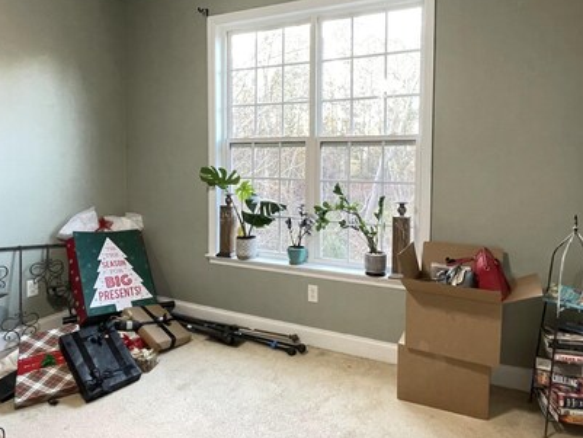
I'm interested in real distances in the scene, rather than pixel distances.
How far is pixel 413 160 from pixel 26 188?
107 inches

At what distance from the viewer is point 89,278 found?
3.14 metres

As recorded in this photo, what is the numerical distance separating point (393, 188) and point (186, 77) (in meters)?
1.89

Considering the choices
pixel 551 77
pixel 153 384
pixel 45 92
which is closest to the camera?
pixel 551 77

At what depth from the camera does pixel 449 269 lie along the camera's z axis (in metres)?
2.04

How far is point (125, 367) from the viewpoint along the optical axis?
255cm

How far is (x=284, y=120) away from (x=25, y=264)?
2.12 m

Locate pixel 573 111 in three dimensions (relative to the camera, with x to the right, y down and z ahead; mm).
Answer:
(1493, -571, 1915)

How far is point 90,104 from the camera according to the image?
3.34m

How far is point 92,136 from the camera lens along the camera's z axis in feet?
11.1

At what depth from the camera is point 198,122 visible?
10.5 ft

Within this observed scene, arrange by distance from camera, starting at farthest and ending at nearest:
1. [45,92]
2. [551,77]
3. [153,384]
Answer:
[45,92] > [153,384] > [551,77]

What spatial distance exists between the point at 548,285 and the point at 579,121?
874 mm

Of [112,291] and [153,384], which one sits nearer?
[153,384]

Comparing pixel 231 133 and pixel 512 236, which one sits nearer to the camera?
pixel 512 236

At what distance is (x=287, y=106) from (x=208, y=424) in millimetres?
2042

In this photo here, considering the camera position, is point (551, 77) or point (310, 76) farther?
point (310, 76)

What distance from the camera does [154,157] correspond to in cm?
347

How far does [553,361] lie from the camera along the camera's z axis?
5.84 feet

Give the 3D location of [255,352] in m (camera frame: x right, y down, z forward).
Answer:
(-0.23, 0.90, 2.84)

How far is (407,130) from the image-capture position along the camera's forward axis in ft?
8.09

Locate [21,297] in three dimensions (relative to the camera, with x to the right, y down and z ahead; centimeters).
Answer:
(-188, 53, 309)

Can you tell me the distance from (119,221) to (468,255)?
108 inches
